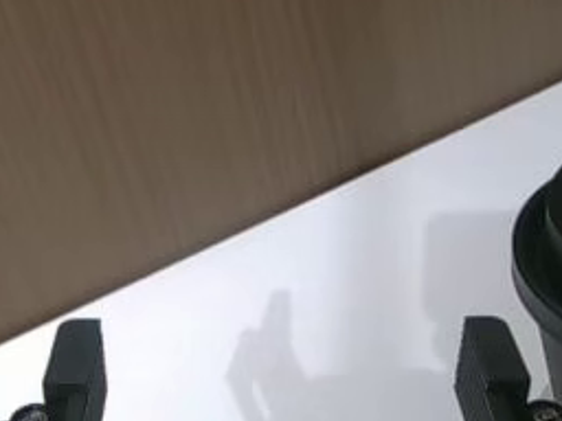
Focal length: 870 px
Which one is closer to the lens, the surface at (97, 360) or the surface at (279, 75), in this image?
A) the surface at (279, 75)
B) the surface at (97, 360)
B)
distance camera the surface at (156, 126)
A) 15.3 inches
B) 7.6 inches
A)
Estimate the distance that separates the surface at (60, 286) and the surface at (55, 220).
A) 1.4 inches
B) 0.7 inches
A)
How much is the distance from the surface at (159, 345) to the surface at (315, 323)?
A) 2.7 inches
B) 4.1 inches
A)
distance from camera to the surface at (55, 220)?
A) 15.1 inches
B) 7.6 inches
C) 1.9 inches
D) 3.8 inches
A)
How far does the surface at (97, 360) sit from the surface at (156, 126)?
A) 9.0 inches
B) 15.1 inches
A)
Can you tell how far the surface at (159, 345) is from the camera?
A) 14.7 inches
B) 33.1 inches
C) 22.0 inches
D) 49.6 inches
A)
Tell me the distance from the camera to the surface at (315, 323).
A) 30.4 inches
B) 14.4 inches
B)
